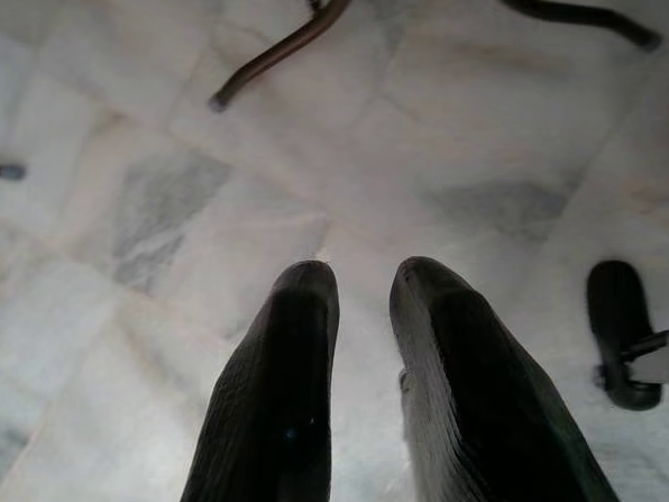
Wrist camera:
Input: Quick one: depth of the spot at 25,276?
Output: 800 mm.
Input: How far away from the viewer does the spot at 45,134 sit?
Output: 825 mm.
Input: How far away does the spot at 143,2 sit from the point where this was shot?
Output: 820 mm.
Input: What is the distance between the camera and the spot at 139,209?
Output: 766 mm.
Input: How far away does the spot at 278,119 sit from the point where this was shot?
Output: 733 mm.
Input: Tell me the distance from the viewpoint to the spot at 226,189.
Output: 735 mm.
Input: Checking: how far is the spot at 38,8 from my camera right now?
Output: 839 mm.
